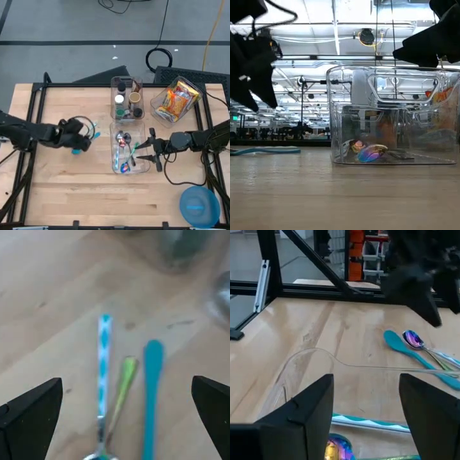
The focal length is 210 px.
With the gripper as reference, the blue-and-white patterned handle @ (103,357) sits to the left.
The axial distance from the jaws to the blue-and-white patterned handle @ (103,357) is 0.089 m.
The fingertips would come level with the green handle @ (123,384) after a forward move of 0.072 m.
